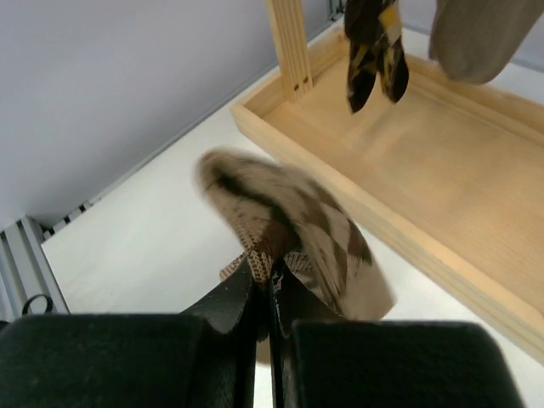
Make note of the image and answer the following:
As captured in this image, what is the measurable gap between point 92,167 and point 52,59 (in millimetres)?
181

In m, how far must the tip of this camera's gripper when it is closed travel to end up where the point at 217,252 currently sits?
0.295

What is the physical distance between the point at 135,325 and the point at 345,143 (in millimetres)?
471

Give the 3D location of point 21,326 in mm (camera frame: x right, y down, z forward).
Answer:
(-26, 12, 34)

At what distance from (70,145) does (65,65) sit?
125 mm

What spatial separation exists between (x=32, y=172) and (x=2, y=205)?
7.1 centimetres

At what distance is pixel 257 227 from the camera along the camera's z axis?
111mm

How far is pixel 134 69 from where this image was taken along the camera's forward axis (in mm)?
526

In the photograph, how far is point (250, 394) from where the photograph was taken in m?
0.064

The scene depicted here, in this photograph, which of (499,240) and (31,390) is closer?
(31,390)

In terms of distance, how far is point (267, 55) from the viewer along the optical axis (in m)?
0.681

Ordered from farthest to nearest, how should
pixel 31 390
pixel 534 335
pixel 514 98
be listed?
pixel 514 98 → pixel 534 335 → pixel 31 390

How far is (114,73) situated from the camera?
50.9 centimetres

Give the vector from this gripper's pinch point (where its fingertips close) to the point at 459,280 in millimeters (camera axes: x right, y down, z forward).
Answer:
(182, 49, 165)

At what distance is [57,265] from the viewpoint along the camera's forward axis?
0.480m

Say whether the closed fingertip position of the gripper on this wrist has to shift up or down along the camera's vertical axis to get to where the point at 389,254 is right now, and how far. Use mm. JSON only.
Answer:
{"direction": "down", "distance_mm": 35}

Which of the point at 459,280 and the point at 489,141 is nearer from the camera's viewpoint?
the point at 459,280

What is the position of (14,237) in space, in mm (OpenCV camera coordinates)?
(-410, 49, 525)

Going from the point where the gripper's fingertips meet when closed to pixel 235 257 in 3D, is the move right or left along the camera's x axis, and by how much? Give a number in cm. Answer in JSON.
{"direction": "left", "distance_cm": 4.3}

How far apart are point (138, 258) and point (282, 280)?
1.312 ft

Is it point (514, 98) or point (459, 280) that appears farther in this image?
point (514, 98)

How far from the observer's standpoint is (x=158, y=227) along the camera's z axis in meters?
0.477

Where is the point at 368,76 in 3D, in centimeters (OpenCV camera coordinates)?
(10.3, -13.9, 35.5)

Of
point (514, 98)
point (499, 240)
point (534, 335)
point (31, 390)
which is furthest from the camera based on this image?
point (514, 98)

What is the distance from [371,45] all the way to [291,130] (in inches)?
8.29

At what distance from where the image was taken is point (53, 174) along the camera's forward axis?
53.7cm

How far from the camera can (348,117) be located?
0.502m
